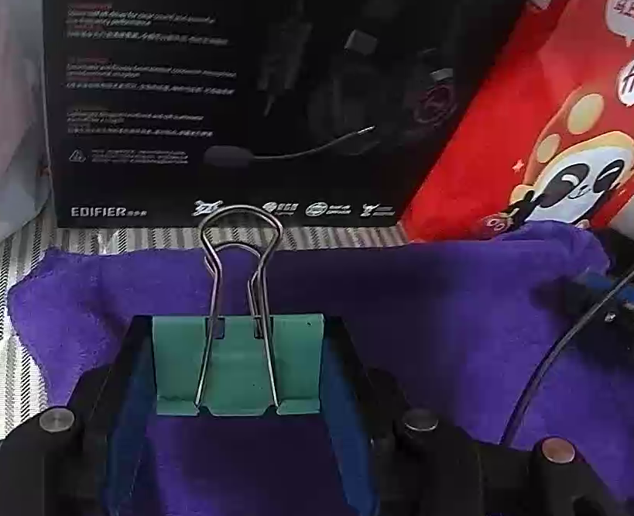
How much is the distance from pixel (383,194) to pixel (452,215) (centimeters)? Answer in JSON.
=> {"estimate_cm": 4.7}
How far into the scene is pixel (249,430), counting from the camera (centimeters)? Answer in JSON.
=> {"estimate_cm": 19.9}
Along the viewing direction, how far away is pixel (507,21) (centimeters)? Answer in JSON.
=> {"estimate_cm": 19.4}
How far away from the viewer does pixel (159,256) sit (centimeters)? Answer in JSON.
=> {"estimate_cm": 19.6}
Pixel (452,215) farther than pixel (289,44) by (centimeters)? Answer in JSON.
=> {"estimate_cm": 10.9}
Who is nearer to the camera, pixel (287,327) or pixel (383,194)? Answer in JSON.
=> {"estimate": "pixel (287,327)"}
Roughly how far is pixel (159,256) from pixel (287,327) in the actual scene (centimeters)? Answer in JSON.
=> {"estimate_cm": 10.5}
